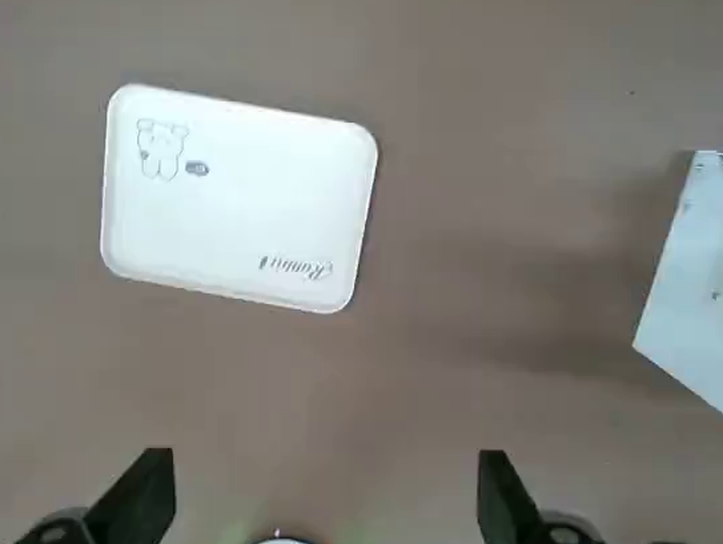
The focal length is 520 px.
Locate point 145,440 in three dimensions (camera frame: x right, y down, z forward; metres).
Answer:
(-0.287, 0.225, 0.675)

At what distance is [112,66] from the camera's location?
57.5 centimetres

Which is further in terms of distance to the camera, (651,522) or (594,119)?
(651,522)

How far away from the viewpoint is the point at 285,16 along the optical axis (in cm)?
55.8

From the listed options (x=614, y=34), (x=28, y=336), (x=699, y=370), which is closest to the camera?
(x=699, y=370)

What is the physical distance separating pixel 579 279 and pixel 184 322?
0.481 metres

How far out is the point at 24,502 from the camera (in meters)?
0.703

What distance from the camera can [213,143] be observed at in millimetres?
587

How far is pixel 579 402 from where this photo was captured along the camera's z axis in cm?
64.3

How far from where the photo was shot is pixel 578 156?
58.0cm

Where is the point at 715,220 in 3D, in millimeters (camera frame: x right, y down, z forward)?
(358, -52, 523)

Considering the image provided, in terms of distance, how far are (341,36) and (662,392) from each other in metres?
0.569

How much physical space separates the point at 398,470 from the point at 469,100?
46.4 cm

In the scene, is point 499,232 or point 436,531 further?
point 436,531

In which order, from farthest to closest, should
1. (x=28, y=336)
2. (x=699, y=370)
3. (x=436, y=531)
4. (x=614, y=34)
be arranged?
(x=436, y=531)
(x=28, y=336)
(x=614, y=34)
(x=699, y=370)

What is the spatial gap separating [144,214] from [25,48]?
0.217 m

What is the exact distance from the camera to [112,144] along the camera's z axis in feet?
1.941

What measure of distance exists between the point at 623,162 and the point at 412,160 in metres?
0.235

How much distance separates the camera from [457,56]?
22.09 inches

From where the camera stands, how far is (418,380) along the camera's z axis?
2.111 feet

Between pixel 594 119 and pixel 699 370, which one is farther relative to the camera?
pixel 594 119

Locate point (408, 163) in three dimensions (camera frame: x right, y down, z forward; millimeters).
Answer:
(52, -122, 587)

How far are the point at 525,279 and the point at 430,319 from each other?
12.1cm
